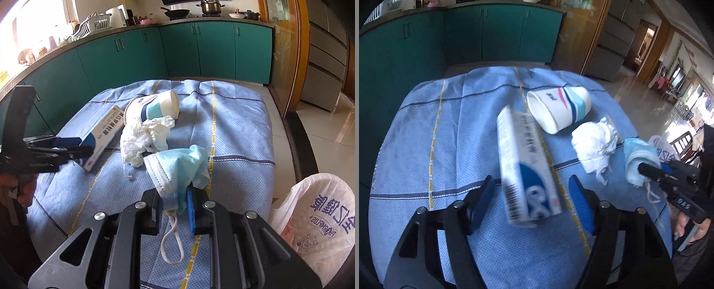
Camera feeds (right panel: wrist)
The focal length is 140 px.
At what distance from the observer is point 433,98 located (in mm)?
199

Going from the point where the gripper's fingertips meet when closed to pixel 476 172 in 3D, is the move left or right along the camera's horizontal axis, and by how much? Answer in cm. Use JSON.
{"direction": "left", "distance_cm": 6.1}

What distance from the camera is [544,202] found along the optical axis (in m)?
0.122

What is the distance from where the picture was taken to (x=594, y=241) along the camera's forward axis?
0.378 feet

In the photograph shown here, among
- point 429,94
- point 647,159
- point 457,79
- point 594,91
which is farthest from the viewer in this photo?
point 594,91

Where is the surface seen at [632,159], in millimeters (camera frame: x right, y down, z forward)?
(143, 24, 154)

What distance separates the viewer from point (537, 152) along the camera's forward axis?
152 millimetres

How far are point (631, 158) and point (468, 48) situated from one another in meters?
1.674

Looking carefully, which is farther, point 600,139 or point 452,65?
point 452,65

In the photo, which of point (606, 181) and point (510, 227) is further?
point (606, 181)

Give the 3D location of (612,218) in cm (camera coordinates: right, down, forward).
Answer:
(4.7, 4.3, 5.9)

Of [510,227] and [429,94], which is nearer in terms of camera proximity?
[510,227]

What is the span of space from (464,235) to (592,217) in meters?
0.071

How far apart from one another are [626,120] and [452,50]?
5.516 ft

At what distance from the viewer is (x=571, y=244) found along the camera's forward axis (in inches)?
4.45

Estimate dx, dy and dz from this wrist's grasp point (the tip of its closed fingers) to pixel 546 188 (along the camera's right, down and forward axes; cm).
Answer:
(1.6, 1.0, 0.1)

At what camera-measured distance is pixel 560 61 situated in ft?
4.412

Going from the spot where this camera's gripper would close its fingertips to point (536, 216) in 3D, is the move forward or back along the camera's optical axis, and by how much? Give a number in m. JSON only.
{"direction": "back", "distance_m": 0.019}

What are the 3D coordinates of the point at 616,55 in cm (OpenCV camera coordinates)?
(120.4, -123.4, 132.4)

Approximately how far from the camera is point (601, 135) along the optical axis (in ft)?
0.516

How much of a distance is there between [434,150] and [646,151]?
0.951ft

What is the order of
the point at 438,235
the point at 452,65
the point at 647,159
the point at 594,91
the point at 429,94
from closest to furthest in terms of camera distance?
the point at 438,235 < the point at 647,159 < the point at 429,94 < the point at 594,91 < the point at 452,65

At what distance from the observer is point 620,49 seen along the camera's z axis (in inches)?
49.17

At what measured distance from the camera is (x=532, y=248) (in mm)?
108

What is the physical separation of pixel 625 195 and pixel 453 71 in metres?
1.694

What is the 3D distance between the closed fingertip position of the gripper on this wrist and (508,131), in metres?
0.059

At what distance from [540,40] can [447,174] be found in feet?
5.484
